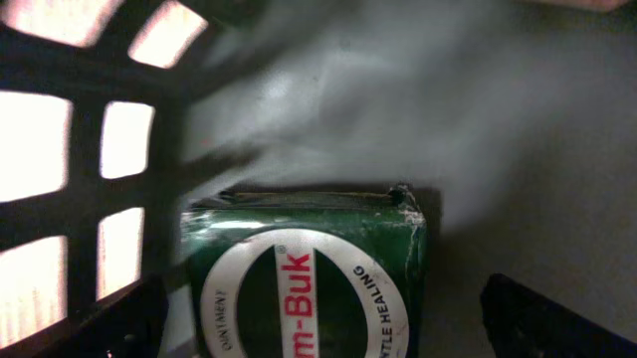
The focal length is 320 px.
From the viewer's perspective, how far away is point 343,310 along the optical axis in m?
0.082

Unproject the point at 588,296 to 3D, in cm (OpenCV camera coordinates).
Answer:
(8.3, 3.6, 9.9)

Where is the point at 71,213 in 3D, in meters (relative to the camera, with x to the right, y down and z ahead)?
(-0.055, 0.008, 0.071)

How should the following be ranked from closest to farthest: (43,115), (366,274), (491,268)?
(43,115), (366,274), (491,268)

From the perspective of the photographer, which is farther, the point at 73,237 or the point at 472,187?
the point at 472,187

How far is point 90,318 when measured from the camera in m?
0.072

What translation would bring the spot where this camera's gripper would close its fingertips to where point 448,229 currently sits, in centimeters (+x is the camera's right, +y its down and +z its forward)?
(4.0, -1.8, 0.5)

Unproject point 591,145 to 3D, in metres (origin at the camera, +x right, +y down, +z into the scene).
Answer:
(0.076, -0.009, 0.090)

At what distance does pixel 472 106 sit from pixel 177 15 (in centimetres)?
8.0

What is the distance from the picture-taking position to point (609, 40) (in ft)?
0.272

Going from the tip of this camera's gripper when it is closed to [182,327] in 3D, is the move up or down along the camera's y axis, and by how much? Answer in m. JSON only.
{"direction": "down", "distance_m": 0.020}

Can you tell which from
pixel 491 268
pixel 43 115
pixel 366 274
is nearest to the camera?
pixel 43 115

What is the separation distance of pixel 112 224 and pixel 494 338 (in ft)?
0.346

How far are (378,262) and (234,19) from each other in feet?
0.240

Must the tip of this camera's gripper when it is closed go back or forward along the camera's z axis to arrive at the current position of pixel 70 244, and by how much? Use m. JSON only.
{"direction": "back", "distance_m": 0.023}

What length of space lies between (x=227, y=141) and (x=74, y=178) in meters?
0.042

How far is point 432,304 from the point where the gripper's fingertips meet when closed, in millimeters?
40

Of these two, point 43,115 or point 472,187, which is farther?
point 472,187

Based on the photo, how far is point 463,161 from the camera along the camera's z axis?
0.095m

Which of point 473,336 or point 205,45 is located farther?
point 473,336

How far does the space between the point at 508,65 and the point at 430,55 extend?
21mm

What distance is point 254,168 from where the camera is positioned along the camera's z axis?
4.09 inches

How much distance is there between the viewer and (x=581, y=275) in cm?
9.8

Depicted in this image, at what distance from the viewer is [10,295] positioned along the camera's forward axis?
63 millimetres

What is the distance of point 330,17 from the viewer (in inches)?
3.44

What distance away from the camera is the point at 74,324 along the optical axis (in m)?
0.074
